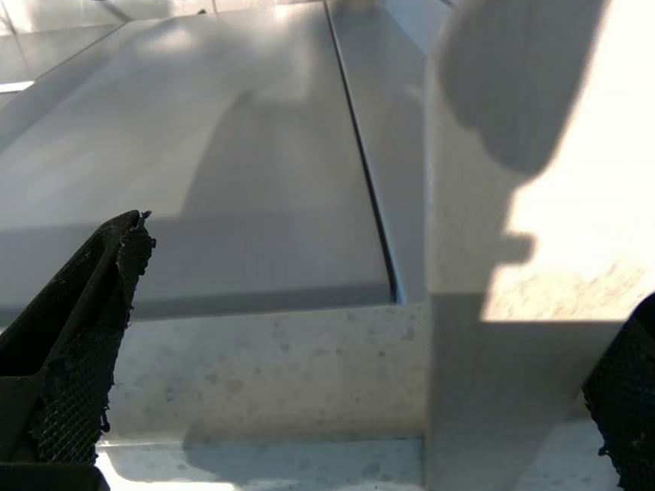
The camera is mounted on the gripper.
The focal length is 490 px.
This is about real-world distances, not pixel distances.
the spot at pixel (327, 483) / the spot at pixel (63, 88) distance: 18.1 inches
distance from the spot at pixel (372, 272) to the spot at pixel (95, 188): 6.6 inches
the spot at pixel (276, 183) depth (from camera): 9.9 inches
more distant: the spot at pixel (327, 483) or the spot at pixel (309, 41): the spot at pixel (309, 41)
